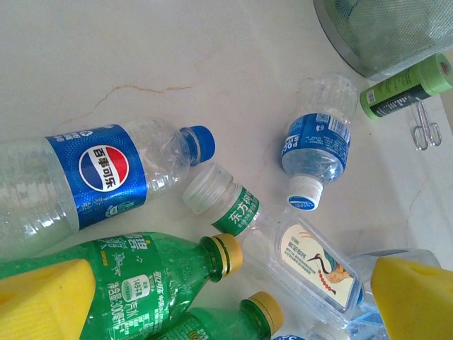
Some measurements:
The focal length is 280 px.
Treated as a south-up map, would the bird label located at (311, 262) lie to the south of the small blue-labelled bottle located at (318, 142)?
No

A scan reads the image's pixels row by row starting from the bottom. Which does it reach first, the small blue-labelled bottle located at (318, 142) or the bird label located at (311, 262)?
The bird label

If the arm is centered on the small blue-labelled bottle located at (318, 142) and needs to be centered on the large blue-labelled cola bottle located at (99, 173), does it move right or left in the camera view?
Left

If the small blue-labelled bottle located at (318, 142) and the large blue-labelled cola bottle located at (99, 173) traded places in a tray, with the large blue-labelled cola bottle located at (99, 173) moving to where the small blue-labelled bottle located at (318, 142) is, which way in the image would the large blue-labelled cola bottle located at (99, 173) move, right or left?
Right

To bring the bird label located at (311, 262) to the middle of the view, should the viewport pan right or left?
Right

